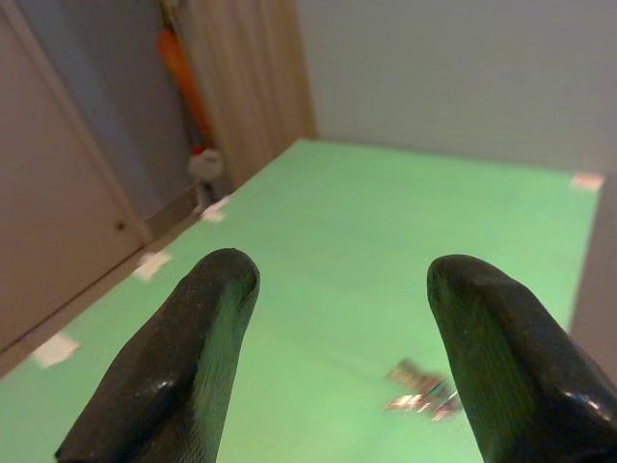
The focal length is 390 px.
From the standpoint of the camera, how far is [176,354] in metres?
0.060

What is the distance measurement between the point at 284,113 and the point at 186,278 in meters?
0.825

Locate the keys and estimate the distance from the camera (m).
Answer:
[423,394], 0.301 m

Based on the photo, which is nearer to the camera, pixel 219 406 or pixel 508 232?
pixel 219 406

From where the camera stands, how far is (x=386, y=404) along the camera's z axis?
0.991 feet

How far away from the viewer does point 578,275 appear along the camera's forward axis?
36.4 cm

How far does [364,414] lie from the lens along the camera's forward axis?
11.83 inches

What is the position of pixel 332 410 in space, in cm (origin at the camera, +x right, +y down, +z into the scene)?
(1.6, 13.9, 30.8)

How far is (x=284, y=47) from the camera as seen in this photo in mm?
738

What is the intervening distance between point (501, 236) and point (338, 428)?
0.260 metres

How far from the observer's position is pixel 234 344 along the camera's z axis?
0.088 meters

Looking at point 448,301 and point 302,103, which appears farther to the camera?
point 302,103

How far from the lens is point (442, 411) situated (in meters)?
0.289

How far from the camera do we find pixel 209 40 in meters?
0.875

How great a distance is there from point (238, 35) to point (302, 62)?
0.217 m

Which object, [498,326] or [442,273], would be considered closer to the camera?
[498,326]

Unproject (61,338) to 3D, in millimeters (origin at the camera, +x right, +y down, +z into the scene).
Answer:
(-279, 118, 437)

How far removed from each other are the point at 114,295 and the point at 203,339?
0.471m
